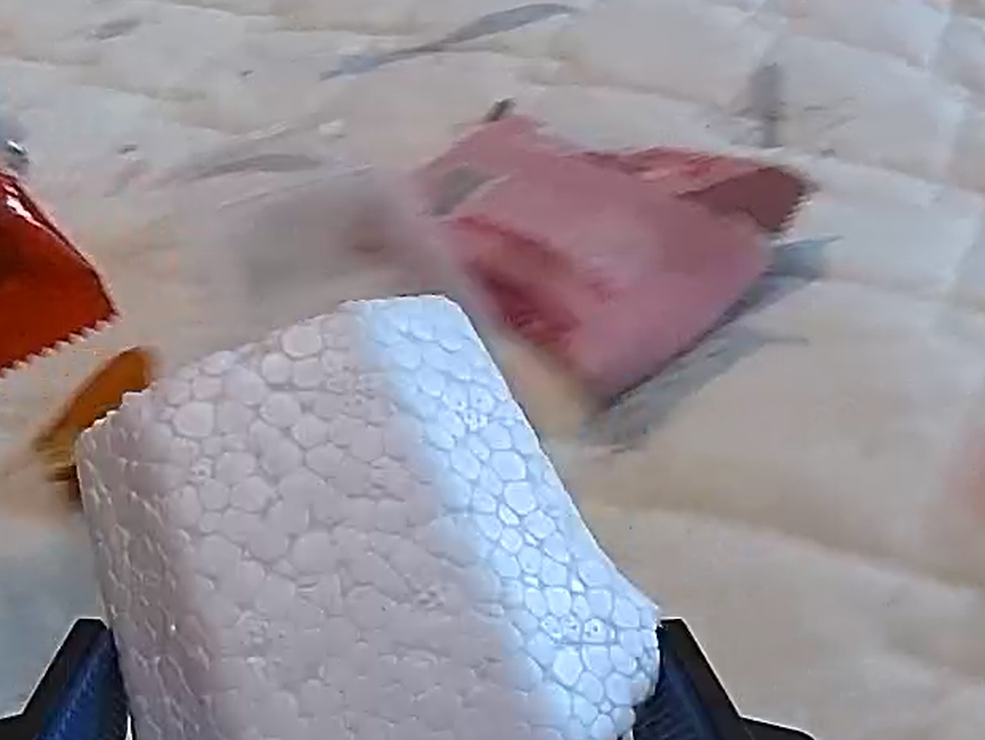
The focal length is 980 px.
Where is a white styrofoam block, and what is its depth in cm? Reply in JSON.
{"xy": [361, 582], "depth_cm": 10.4}
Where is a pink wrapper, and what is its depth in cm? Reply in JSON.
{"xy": [600, 255], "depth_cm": 22.8}
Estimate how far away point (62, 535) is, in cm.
22.7
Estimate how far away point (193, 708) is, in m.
0.101
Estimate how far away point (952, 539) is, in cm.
16.7
